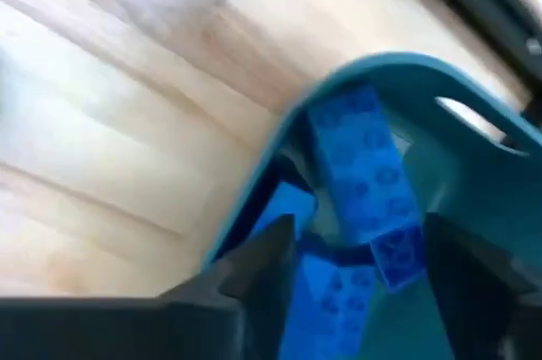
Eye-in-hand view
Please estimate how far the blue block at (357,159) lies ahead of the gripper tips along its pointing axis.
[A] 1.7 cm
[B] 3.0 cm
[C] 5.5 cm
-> B
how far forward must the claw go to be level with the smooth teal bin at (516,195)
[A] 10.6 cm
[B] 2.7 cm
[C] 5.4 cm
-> C
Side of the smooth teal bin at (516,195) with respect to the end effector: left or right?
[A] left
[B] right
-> B
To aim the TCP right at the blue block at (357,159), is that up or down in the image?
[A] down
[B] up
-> B
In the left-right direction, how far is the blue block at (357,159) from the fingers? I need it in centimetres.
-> right by 0.3 cm
